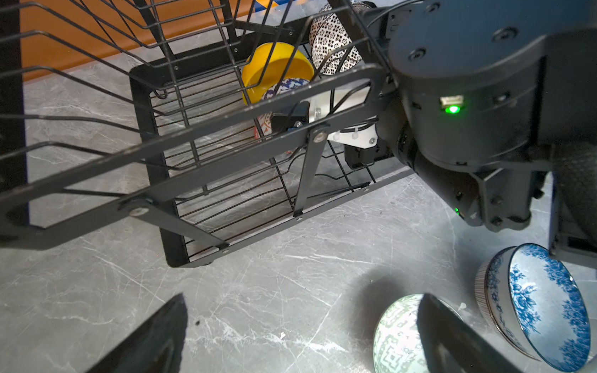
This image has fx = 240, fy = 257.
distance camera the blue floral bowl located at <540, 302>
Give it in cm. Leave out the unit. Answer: 30.4
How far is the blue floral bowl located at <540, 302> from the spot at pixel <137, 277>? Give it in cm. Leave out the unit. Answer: 52.5
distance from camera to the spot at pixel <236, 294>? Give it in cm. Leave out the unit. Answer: 33.1
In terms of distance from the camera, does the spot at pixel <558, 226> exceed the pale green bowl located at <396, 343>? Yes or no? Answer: No.
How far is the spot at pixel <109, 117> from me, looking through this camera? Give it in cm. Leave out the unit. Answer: 39.6
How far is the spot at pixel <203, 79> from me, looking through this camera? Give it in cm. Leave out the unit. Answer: 40.7
